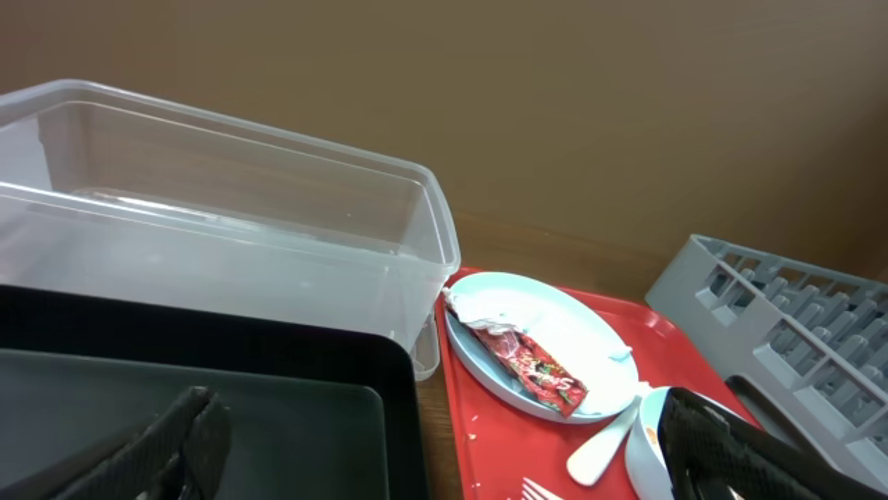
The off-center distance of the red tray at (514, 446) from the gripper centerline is 5 centimetres to the right.
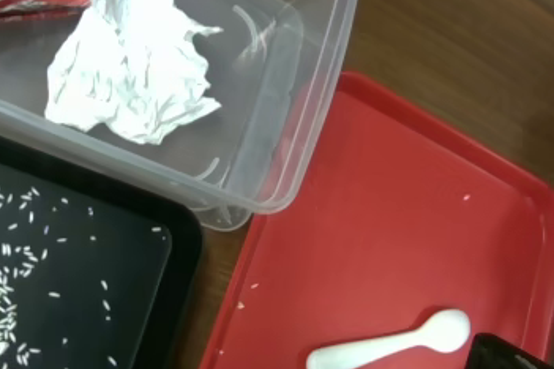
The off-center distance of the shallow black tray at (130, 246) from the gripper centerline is 6 centimetres to the left.
